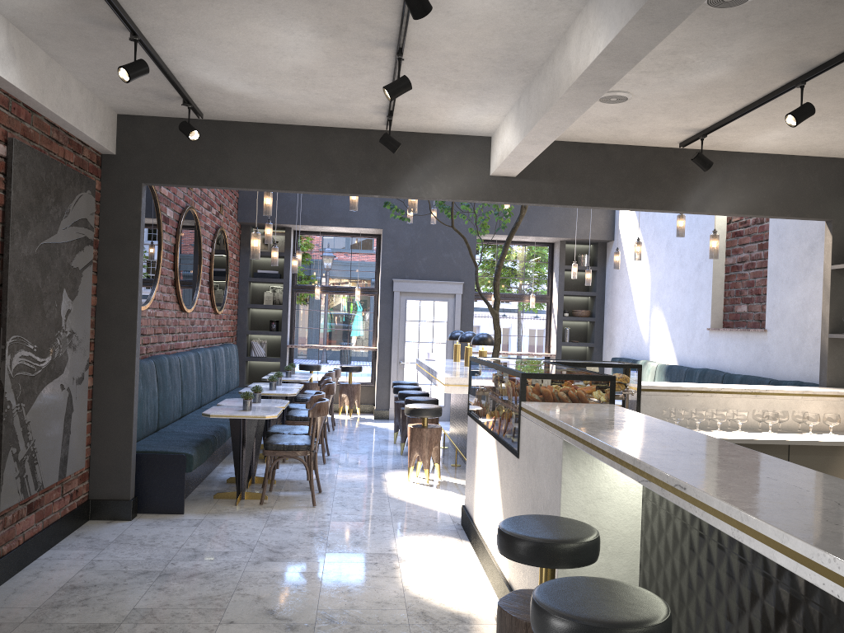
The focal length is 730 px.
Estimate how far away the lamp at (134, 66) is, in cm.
377.2
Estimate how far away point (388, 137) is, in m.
5.042
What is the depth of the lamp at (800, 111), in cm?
408.6
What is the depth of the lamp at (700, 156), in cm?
527.8
